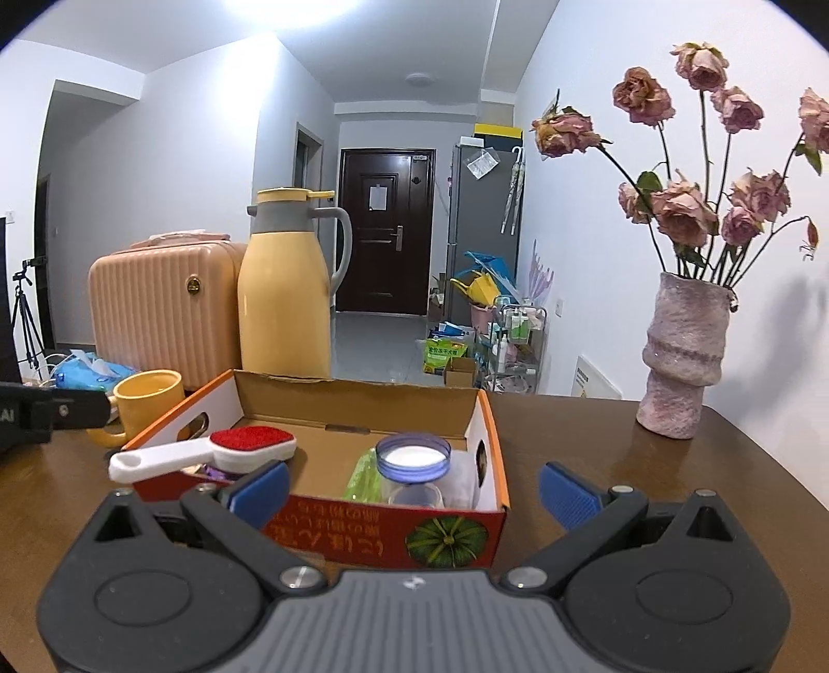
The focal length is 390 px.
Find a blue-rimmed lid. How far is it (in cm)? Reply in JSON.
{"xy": [392, 464], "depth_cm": 31.8}
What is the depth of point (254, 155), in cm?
232.1
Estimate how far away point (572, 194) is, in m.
1.591
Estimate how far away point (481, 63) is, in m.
2.629
